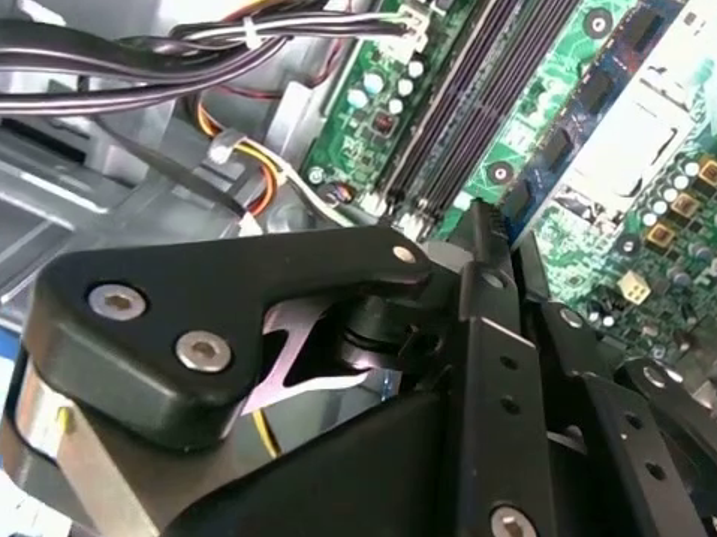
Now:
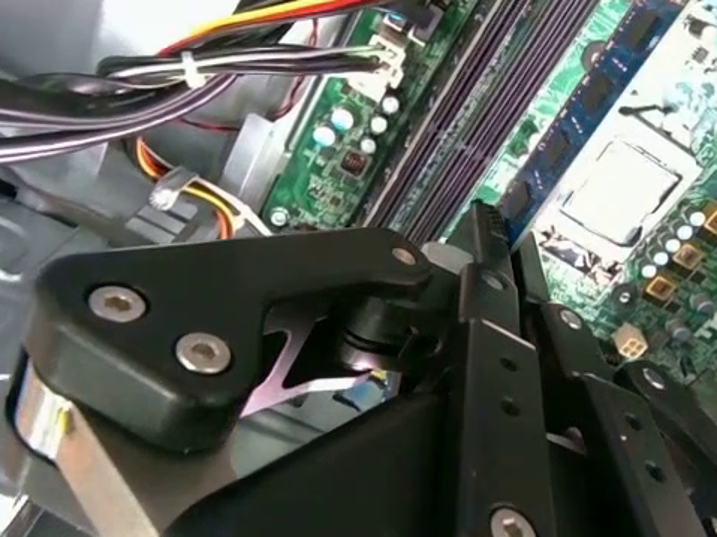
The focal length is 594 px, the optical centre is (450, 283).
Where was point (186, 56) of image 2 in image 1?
[247, 20]
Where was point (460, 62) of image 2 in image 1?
[476, 27]
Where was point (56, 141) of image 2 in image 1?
[139, 93]
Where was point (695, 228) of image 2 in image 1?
[690, 178]
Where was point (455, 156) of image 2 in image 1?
[473, 115]
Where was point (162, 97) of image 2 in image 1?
[225, 58]
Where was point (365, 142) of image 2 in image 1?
[393, 104]
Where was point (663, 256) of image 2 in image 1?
[662, 205]
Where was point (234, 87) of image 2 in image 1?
[276, 59]
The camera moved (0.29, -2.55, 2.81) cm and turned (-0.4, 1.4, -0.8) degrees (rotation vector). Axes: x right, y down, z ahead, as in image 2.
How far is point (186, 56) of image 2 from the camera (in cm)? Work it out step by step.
Same point in image 1: (247, 20)
Lens distortion: small
Without the rotation = (247, 20) rotated by (0.4, -1.4, 0.8) degrees = (234, 10)
Disparity in x = 234 - 186 = 48 px
Pixels from centre = 234 - 450 = -216 px
Depth = (focal length * move right - pixels from centre * move ahead) / disparity = (594 * 0.29 - (-216) * 2.81) / 48 = (172.26 - (-606.96)) / 48 = 779.22 / 48 = 16.2 cm
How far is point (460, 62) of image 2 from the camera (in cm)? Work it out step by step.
Same point in image 1: (476, 27)
Lens distortion: small
Without the rotation = (476, 27) rotated by (0.4, -1.4, 0.8) degrees = (465, 23)
Disparity in y = 23 - 62 = -39 px
Pixels from centre = 23 - 283 = -260 px
Depth = (focal length * move down - pixels from centre * move ahead) / disparity = (594 * (-2.55) - (-260) * 2.81) / (-39) = (-1514.7 - (-730.6)) / (-39) = -784.1 / (-39) = 20.1 cm
